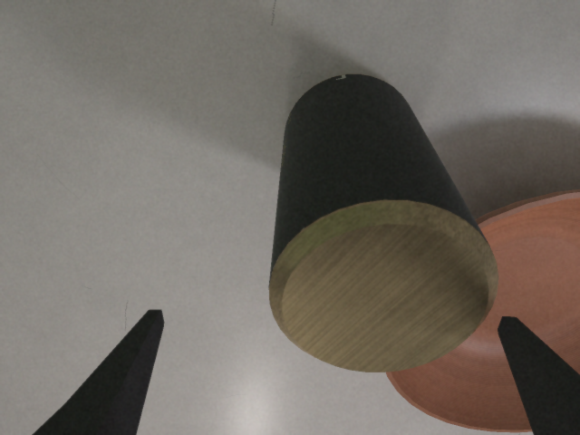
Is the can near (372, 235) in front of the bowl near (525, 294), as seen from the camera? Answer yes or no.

yes

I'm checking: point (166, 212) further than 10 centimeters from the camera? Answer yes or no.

yes

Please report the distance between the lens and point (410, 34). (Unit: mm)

roughly 200 millimeters

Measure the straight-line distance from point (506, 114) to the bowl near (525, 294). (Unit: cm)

roughly 12.3 centimeters

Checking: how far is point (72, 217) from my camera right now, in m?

roughly 0.261 meters

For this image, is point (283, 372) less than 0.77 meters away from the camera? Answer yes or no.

yes

